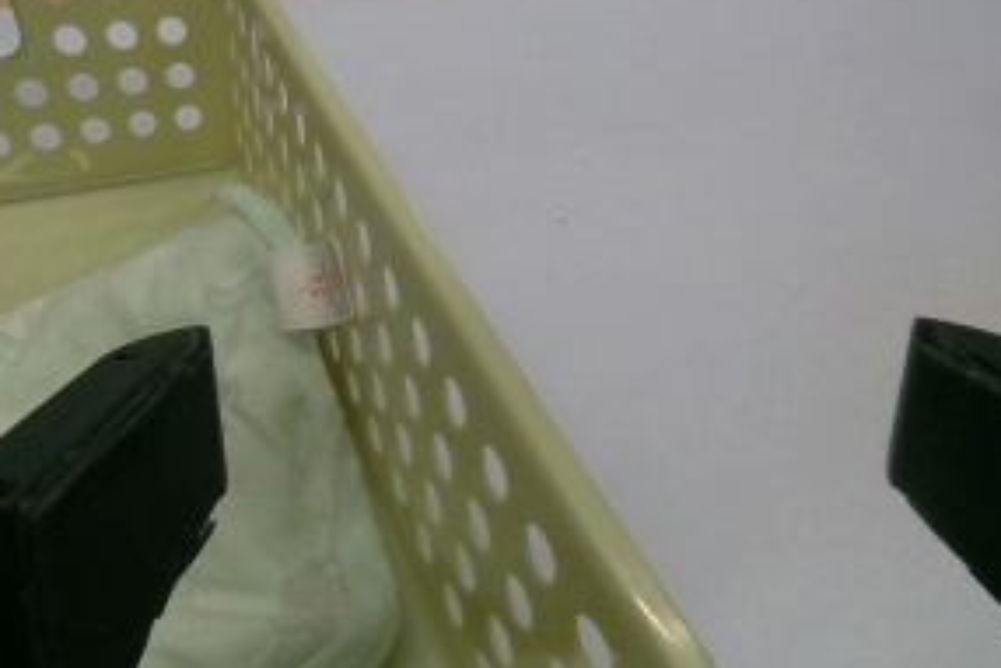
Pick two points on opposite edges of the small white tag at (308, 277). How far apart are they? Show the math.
Actual span: about 2.0 cm
Edges: (302, 247), (318, 326)
Span in pixels = sqrt((318 - 302)^2 + (326 - 247)^2) = 81 px
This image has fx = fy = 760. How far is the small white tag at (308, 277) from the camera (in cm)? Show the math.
Distance from the camera = focal length * actual span / span in pixels = 760 * 2.0 / 81 = 18.8 cm
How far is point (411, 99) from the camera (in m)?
0.329
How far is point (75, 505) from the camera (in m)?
0.064
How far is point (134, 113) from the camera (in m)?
0.254
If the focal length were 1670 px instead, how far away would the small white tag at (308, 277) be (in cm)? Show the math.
Distance from the camera = focal length * actual span / span in pixels = 1670 * 2.0 / 81 = 41.2 cm
